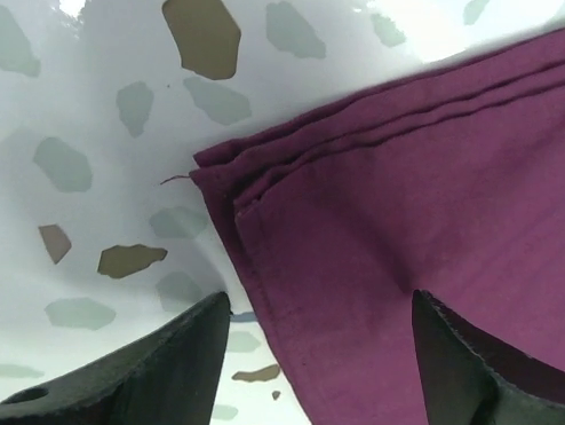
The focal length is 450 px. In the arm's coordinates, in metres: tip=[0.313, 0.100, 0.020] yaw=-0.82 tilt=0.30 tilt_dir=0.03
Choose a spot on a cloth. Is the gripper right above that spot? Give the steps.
Cloth: at (519, 182)
Spot straight below the gripper: (318, 286)
Offset right in the picture ~ 0.067 m
Offset up in the picture ~ 0.033 m
Picture right, in the arm's axes = (cos(yaw), sin(yaw)) = (cos(-0.82), sin(-0.82)) = (0.682, -0.731)
Picture up, in the arm's axes = (-sin(yaw), cos(yaw)) = (0.731, 0.682)
Move = offset right * picture right + offset up * picture up = 0.067 * (0.682, -0.731) + 0.033 * (0.731, 0.682) = (0.070, -0.026) m
Goal = tip + move = (0.313, 0.100) + (0.070, -0.026) = (0.383, 0.074) m
Length of the move = sqrt(0.070**2 + (-0.026)**2) = 0.075 m
Lined up (within 0.02 m)? 0.075 >= 0.02, so no
